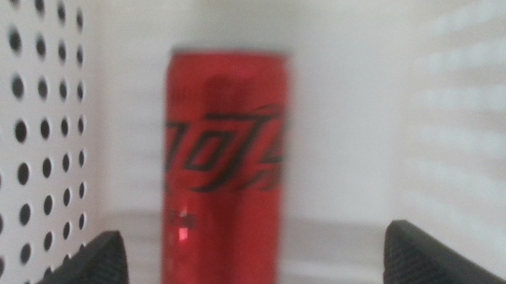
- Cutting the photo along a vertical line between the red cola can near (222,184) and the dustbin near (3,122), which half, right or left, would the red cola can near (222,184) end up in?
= right
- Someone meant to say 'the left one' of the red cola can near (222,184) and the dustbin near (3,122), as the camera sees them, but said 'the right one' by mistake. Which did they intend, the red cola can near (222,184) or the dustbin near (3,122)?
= the dustbin
